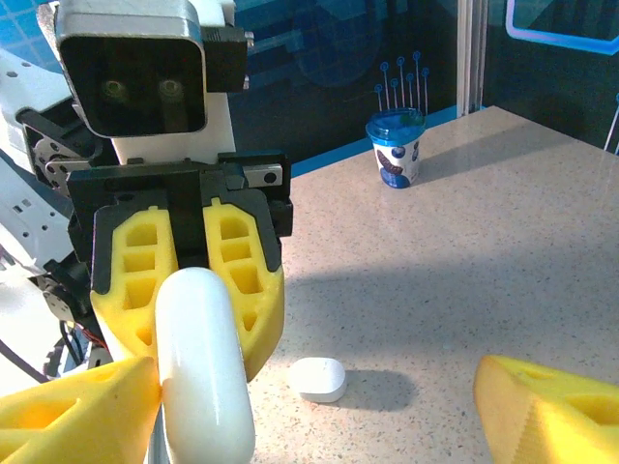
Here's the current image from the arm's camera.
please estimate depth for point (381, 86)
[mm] 789 mm
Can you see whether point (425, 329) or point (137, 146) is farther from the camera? point (425, 329)
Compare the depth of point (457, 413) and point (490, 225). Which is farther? point (490, 225)
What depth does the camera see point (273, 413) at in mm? 386 mm
